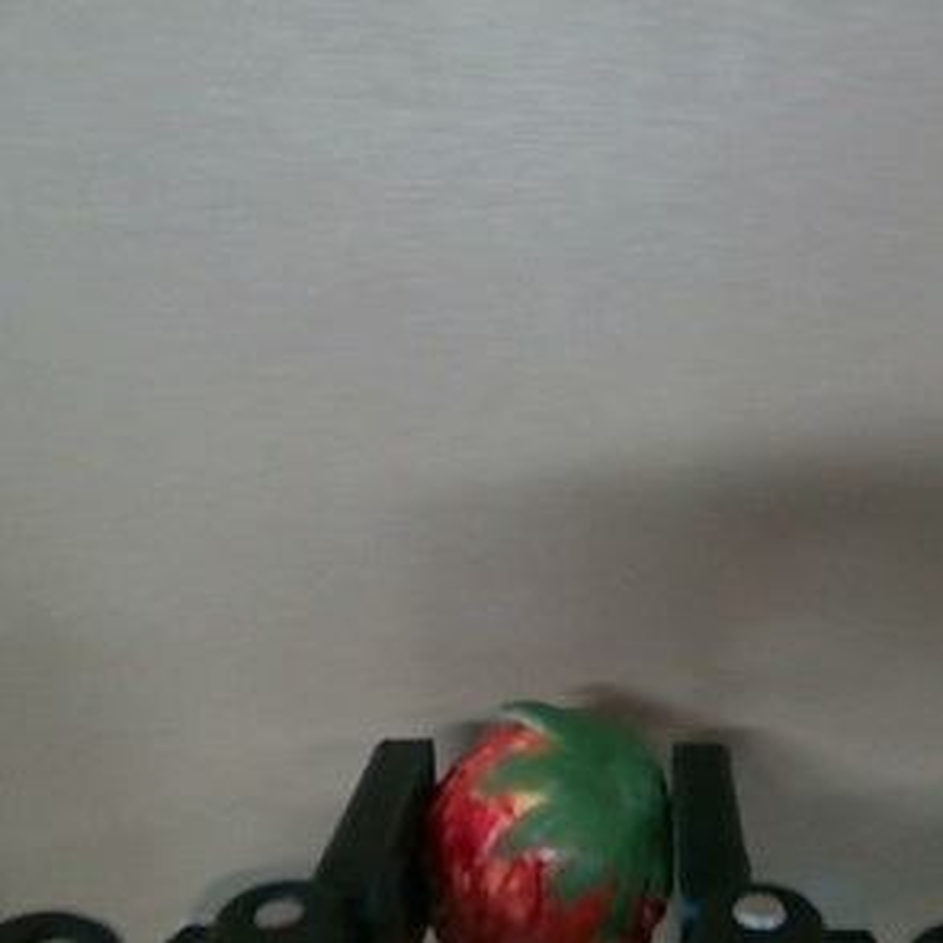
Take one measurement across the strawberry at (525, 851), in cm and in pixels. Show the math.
True size ~ 2.7 cm
Opposite edges: (428, 851), (671, 851)
Size in pixels = 671 - 428 = 243 px
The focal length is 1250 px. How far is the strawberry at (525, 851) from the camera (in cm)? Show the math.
Distance from the camera = focal length * true size / size in pixels = 1250 * 2.7 / 243 = 13.9 cm
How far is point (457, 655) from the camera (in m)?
0.17
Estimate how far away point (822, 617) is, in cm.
16.5
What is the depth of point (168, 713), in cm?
17.9
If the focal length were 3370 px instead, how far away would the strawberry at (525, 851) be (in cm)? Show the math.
Distance from the camera = focal length * true size / size in pixels = 3370 * 2.7 / 243 = 37.4 cm
